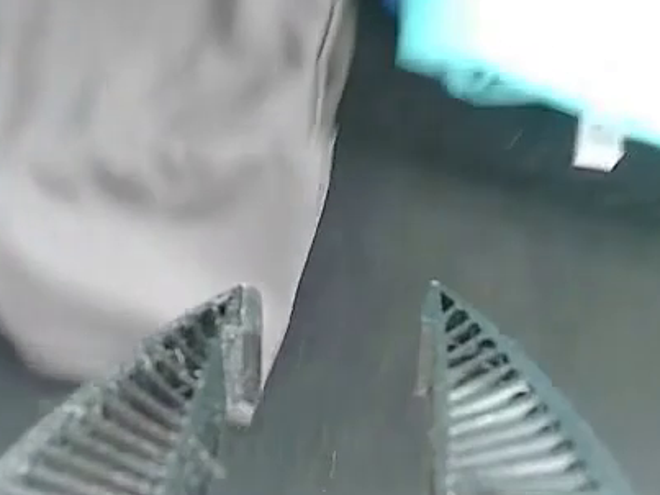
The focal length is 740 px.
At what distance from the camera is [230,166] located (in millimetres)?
260

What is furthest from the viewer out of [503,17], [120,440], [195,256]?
[195,256]

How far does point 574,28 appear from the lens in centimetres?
21.2

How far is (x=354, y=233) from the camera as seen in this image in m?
0.268

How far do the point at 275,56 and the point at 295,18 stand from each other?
0.049 ft

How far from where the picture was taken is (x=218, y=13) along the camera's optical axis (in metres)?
0.253

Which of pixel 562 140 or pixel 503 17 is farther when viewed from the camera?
pixel 562 140

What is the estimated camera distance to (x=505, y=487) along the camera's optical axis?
8.9cm

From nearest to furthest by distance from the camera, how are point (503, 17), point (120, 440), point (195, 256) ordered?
1. point (120, 440)
2. point (503, 17)
3. point (195, 256)

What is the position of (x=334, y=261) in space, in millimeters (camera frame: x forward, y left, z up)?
(269, -2, -5)

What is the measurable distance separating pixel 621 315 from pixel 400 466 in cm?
9.8

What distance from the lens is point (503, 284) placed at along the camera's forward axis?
278mm

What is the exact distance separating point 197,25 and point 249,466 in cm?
15.9

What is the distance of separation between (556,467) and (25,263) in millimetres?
212

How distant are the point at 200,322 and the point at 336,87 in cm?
15.7

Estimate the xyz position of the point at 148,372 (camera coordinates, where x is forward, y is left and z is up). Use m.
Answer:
(0.107, 0.026, -0.018)

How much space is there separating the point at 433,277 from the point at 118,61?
5.35 inches

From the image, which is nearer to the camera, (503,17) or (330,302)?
(503,17)

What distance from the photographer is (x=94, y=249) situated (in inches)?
10.16

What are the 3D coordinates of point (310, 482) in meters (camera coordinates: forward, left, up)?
(0.277, 0.007, -0.085)

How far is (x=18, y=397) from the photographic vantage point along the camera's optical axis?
0.857 feet

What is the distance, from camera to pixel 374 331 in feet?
0.897
